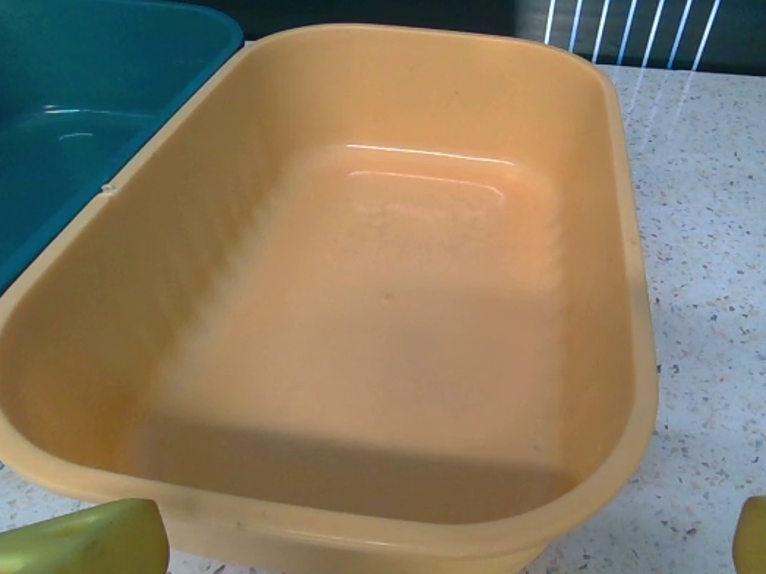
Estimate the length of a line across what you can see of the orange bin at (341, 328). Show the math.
Actual span ≈ 16.2 cm
Opposite edges: (29, 270), (651, 334)
Span in the image = √((651 − 29)² + (334 − 270)²) = 625 px
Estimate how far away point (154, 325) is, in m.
0.196
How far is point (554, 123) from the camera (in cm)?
27.4
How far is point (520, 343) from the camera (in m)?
0.221
